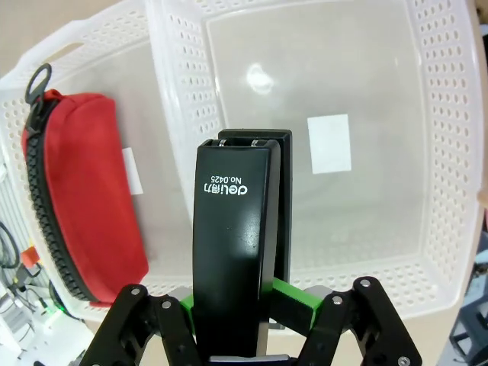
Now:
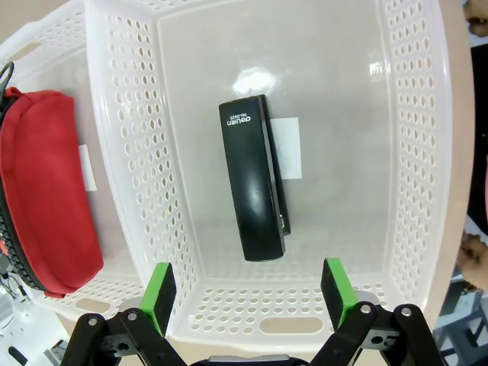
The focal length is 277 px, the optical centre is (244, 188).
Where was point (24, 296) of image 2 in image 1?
[45, 308]
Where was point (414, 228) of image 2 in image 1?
[450, 208]
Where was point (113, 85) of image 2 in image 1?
[182, 84]
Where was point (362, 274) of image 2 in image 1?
[402, 255]
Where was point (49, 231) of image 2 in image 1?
[99, 237]
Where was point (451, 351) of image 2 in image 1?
[464, 336]
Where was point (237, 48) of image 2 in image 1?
[288, 51]
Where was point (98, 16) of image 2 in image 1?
[162, 15]
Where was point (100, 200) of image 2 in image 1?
[147, 203]
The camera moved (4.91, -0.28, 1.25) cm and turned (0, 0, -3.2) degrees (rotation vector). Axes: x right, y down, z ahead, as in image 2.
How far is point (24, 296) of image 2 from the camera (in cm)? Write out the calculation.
Match in image 1: (45, 308)
Lens distortion: too large to triangulate
Estimated depth ≈ 54.7 cm
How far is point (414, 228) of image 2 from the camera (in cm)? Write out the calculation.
Match in image 1: (450, 208)
Lens distortion: too large to triangulate
Estimated depth ≈ 17.5 cm
